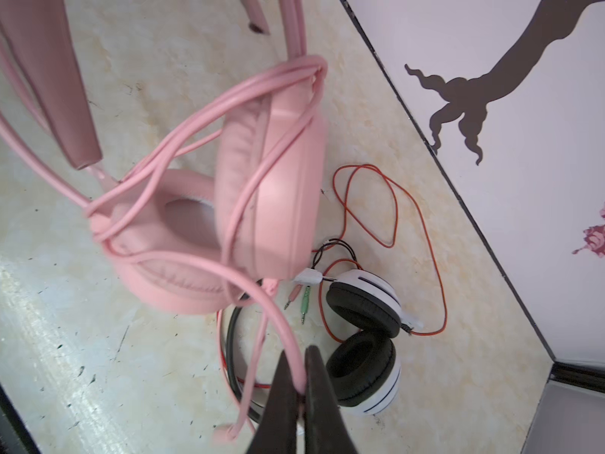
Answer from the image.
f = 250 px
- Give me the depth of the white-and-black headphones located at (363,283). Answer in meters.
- Close to 0.319m.
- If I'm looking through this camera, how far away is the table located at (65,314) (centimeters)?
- About 26.4cm from the camera.
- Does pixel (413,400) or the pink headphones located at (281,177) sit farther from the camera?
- Farther: pixel (413,400)
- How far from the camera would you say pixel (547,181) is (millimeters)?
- Looks like 478mm.
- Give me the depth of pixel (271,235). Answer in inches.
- 4.5in or so.
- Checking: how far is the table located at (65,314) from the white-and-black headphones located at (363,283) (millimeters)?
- Estimated: 326mm.
